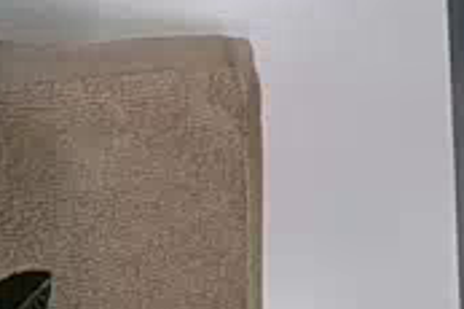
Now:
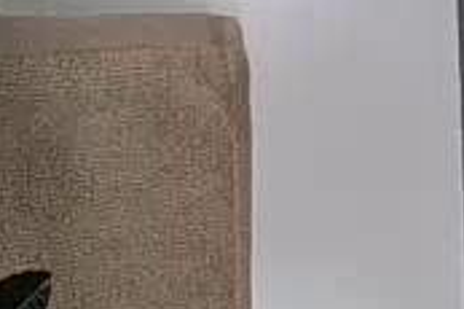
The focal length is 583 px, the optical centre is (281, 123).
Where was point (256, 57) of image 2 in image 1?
[264, 75]
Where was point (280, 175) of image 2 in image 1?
[288, 189]
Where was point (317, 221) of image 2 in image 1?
[323, 232]
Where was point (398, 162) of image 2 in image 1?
[396, 173]
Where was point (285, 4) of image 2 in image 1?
[291, 23]
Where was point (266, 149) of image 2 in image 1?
[275, 163]
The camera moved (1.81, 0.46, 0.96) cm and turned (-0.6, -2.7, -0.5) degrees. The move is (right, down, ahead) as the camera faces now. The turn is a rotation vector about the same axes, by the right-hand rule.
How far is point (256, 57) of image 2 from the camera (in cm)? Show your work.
Match in image 1: (264, 75)
Lens distortion: small
With the camera's turn undone = (264, 75) rotated by (0.6, 2.7, 0.5) degrees = (292, 69)
Shift in x = 292 - 256 = 36 px
Pixels from centre = 292 - 281 = 11 px
Depth = (focal length * move right - pixels from centre * move ahead) / shift = (583 * 1.81 - 11 * 0.96) / 36 = (1055.23 - 10.56) / 36 = 1044.67 / 36 = 29.0 cm
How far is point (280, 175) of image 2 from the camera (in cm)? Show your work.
Match in image 1: (288, 189)
Lens distortion: small
With the camera's turn undone = (288, 189) rotated by (0.6, 2.7, 0.5) degrees = (315, 183)
Shift in x = 315 - 280 = 35 px
Pixels from centre = 315 - 281 = 34 px
Depth = (focal length * move right - pixels from centre * move ahead) / shift = (583 * 1.81 - 34 * 0.96) / 35 = (1055.23 - 32.64) / 35 = 1022.59 / 35 = 29.2 cm
